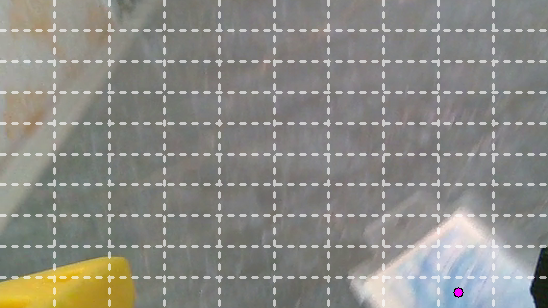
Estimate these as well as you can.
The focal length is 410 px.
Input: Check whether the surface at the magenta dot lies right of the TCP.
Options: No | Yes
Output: Yes
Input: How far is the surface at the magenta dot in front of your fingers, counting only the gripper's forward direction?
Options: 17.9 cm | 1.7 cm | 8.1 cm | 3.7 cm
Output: 8.1 cm
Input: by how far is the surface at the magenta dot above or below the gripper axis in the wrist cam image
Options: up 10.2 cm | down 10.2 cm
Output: down 10.2 cm
